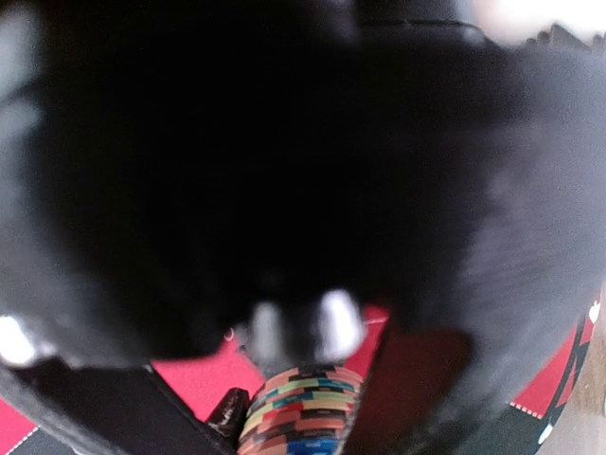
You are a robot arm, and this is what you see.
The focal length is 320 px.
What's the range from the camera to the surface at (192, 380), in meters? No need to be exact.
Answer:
0.13 m
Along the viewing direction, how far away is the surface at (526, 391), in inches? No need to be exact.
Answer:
6 in
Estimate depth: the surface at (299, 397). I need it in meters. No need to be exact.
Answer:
0.07 m
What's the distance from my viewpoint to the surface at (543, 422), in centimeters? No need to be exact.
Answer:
15 cm
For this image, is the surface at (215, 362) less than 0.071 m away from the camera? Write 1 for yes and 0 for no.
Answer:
0
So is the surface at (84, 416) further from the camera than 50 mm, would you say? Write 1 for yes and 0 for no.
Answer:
0
